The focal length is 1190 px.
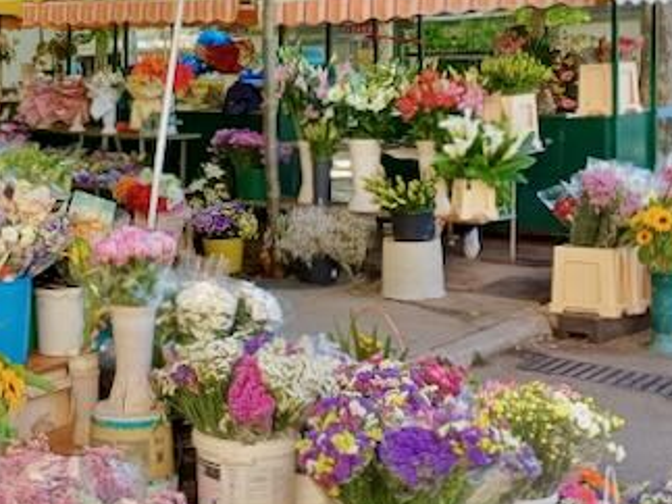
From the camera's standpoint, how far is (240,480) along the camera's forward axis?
409 cm

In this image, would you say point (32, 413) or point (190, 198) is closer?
point (32, 413)

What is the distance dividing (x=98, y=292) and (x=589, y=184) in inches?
163

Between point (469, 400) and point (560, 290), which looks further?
point (560, 290)

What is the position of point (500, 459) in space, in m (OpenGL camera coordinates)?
(0.48, -0.61, -3.65)

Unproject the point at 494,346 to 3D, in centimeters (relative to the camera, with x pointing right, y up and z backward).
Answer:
(94, -56, -741)

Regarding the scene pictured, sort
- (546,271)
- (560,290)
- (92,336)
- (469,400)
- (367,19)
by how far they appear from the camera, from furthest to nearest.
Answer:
1. (367,19)
2. (546,271)
3. (560,290)
4. (92,336)
5. (469,400)

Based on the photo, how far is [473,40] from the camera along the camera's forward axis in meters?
18.1

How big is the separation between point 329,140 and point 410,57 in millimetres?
4389

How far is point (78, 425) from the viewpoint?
15.0ft

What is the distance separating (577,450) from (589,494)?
447mm

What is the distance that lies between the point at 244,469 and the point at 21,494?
1.62 metres

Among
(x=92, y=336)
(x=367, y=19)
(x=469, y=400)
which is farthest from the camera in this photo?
(x=367, y=19)

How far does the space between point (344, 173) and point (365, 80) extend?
18.4 feet

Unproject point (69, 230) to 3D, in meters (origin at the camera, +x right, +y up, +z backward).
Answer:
(-1.00, 0.08, -4.40)

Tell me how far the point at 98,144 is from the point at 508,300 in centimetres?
500

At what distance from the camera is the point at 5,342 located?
4109 mm

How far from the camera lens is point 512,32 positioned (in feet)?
37.3

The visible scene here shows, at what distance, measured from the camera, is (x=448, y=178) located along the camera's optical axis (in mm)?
8576

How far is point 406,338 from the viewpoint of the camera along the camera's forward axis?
7236 mm

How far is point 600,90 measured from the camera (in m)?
10.1

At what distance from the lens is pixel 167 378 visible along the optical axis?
424 cm

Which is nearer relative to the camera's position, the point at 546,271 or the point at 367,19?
the point at 546,271
